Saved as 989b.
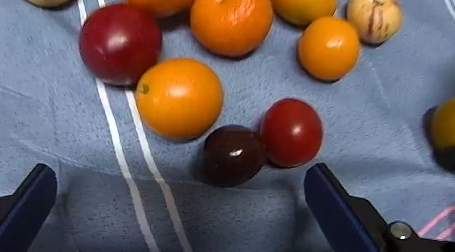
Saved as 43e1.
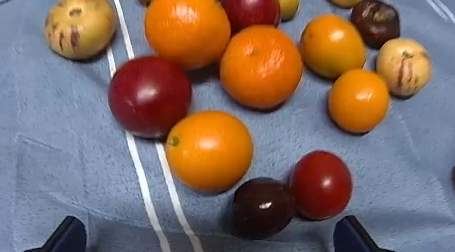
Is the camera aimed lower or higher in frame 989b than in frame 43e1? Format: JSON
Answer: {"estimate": "lower"}
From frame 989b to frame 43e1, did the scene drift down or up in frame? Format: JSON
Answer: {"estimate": "down"}
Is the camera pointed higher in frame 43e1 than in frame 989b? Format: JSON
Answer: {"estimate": "yes"}
